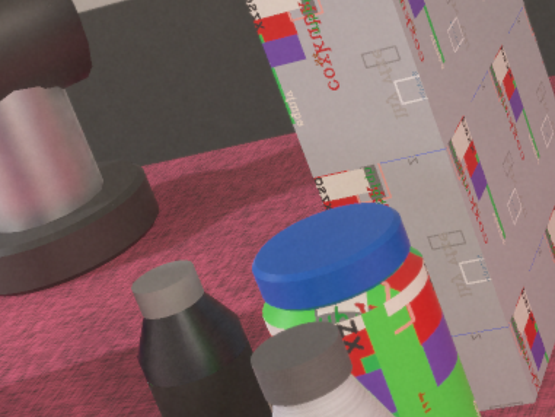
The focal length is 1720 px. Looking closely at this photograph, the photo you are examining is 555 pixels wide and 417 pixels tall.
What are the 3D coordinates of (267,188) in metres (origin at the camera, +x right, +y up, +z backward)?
(-0.007, 0.013, -1.158)

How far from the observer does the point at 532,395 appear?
76.4cm

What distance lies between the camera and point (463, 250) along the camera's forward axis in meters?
0.742

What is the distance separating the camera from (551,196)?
0.852 meters

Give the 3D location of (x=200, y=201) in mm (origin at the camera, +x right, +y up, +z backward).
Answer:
(-53, 5, -1183)

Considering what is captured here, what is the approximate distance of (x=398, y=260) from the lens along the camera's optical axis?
61.0cm

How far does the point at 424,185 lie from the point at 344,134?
0.041 meters

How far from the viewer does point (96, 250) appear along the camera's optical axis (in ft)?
3.701

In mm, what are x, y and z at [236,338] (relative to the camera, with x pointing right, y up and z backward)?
(-18, -58, -772)

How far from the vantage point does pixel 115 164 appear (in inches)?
47.72

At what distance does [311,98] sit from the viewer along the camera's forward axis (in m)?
0.733

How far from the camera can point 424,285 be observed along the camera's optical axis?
61.9cm

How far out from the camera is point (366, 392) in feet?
1.815
